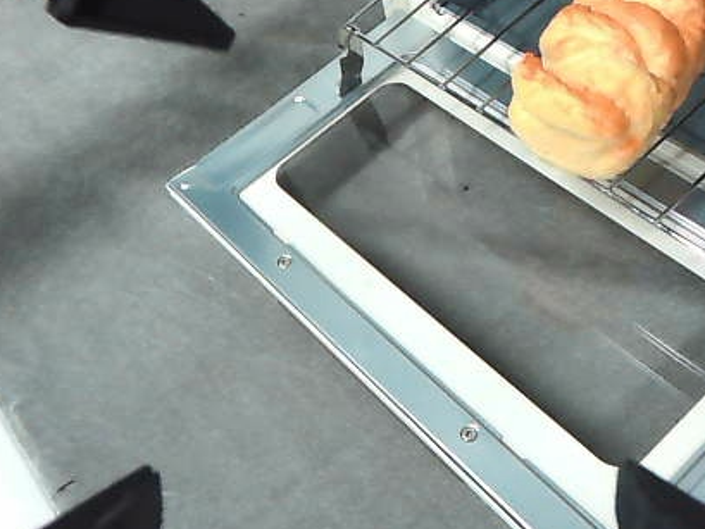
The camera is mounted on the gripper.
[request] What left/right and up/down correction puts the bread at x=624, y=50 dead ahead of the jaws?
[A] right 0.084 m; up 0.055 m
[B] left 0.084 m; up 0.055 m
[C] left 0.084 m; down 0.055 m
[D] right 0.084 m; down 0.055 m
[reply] A
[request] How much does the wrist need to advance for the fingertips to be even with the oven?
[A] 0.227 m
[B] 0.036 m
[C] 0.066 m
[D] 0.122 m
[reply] A
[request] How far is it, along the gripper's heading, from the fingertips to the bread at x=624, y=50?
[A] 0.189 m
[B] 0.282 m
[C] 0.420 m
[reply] A
